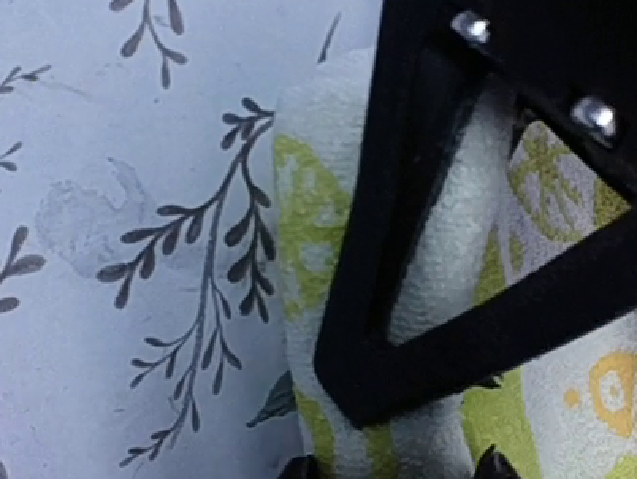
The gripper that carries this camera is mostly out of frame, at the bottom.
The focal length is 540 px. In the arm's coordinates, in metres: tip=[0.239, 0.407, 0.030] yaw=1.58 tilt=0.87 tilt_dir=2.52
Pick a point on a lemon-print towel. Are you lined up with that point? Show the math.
Lemon-print towel: pixel (596, 414)
Where the gripper would land if it went straight down: (396, 477)
Error right in the picture ≈ 0.069 m
Error up in the picture ≈ 0.002 m
Picture right, in the arm's axes = (cos(yaw), sin(yaw)) = (cos(1.58), sin(1.58)) = (-0.009, 1.000)
Picture up, in the arm's axes = (-sin(yaw), cos(yaw)) = (-1.000, -0.009)
Move = error right × picture right + error up × picture up = 0.069 × (-0.009, 1.000) + 0.002 × (-1.000, -0.009) = (-0.003, 0.069) m
New position = tip + move = (0.239, 0.407) + (-0.003, 0.069) = (0.236, 0.476) m
Distance to move = √((-0.003)² + 0.069²) = 0.069 m
Lined up (within 0.02 m)? 0.069 ≥ 0.02, so no
